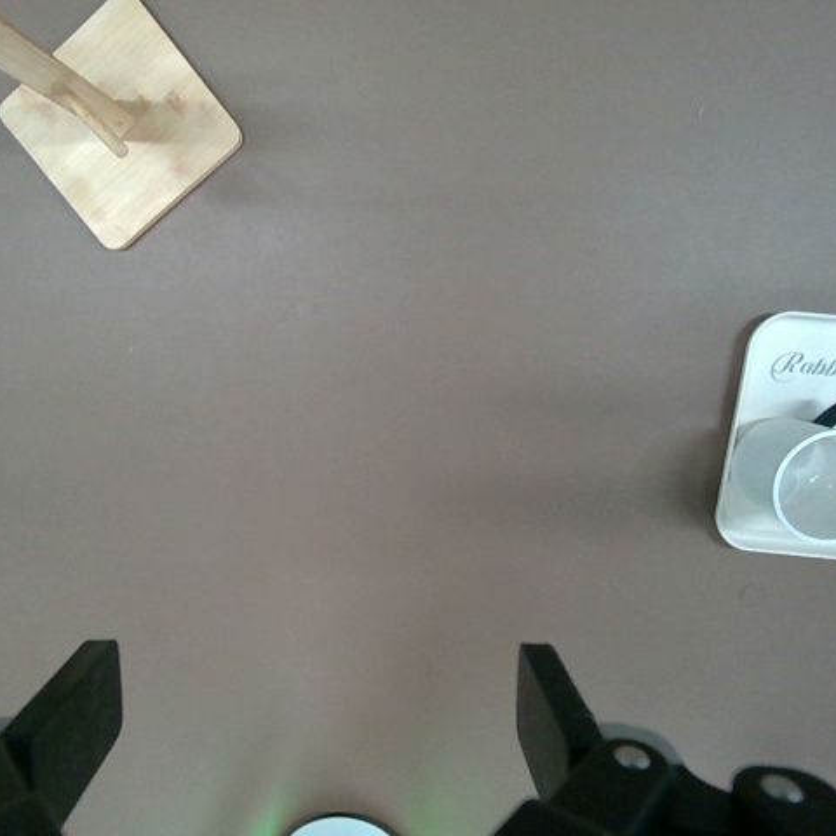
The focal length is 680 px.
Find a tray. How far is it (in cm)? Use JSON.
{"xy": [810, 361], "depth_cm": 60.3}
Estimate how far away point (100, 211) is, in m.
0.61
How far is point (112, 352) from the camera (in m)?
0.64
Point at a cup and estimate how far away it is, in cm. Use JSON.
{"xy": [826, 478], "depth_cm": 59.2}
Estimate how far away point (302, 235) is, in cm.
61.2
